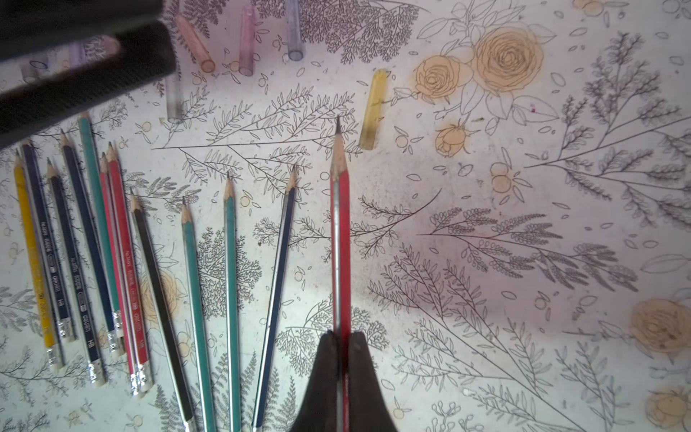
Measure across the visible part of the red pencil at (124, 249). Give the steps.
Physical size: about 18.3 cm
Edge pixels: (109, 144), (146, 390)
Size in the image = sqrt((146 - 109)^2 + (390 - 144)^2) = 249 px
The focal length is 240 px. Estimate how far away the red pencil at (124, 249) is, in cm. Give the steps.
Depth = focal length * physical size / size in the image = 240 * 18.3 / 249 = 17.6 cm
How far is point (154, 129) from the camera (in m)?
0.197
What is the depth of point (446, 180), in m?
0.154
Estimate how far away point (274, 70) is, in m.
0.180
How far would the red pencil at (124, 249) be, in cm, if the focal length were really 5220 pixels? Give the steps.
Depth = focal length * physical size / size in the image = 5220 * 18.3 / 249 = 383.6 cm
